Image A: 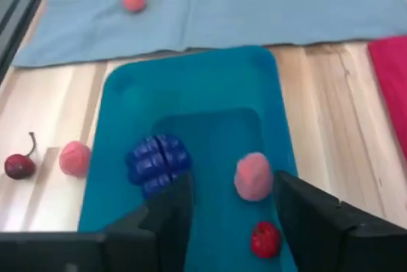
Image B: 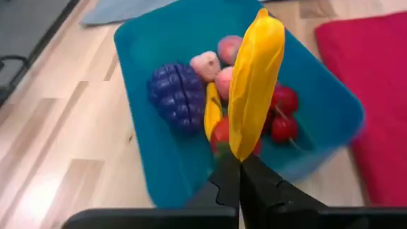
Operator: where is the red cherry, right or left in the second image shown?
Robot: right
